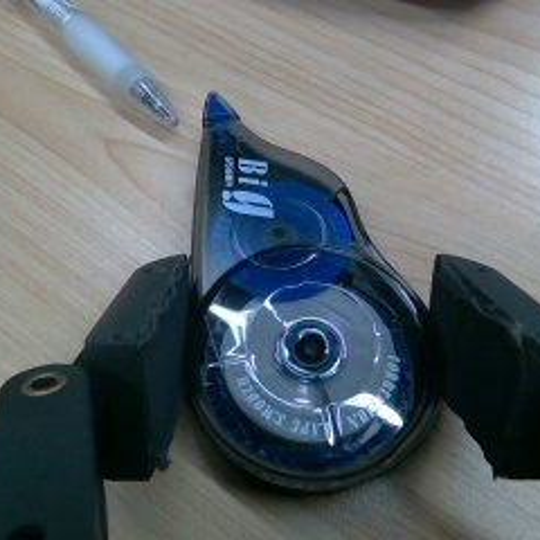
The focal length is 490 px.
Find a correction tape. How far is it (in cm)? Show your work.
Pixel: (316, 376)
Endpoints: (196, 290), (414, 296)
Span in the image = sqrt((414 - 196)^2 + (296 - 290)^2) = 218 px
Actual span ≈ 3.9 cm
Distance = focal length * actual span / span in the image = 490 * 3.9 / 218 = 8.8 cm
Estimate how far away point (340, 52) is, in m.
0.159
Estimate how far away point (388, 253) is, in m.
0.121
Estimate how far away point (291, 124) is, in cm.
14.3
